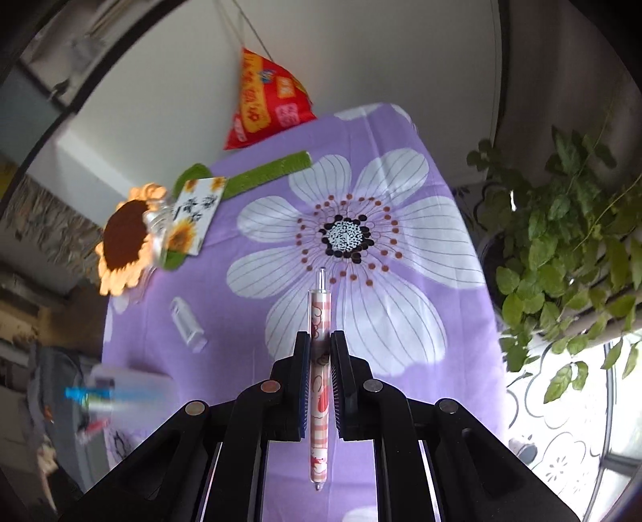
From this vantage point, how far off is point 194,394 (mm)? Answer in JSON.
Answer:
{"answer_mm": 223}
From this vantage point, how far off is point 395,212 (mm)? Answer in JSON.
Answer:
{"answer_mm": 221}
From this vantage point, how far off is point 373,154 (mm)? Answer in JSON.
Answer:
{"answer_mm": 256}
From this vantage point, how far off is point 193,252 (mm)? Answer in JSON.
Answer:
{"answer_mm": 270}
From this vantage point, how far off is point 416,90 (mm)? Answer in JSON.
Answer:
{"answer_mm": 430}
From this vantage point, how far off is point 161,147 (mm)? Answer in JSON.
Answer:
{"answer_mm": 495}
